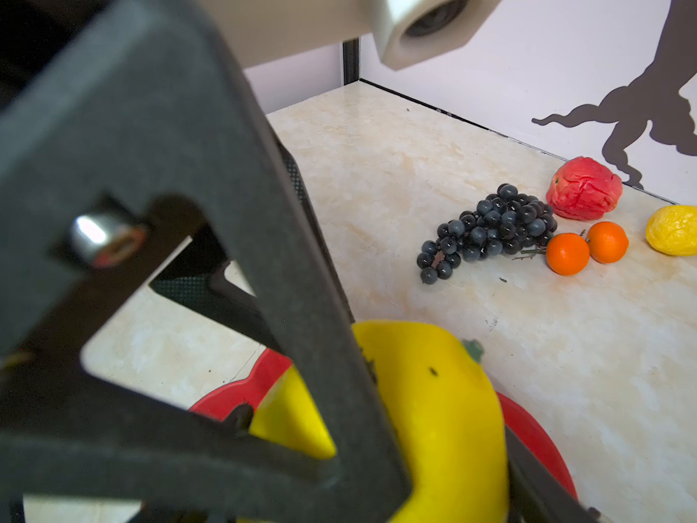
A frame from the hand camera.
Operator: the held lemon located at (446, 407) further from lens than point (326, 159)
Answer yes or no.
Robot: No
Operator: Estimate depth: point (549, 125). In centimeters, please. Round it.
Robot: Approximately 49 cm
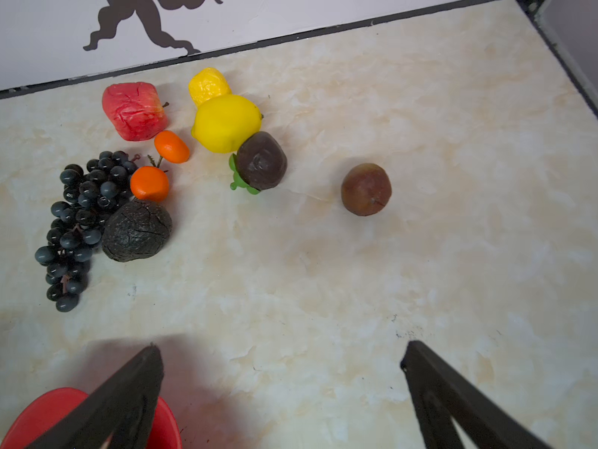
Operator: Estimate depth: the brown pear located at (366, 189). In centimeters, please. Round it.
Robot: Approximately 25 cm
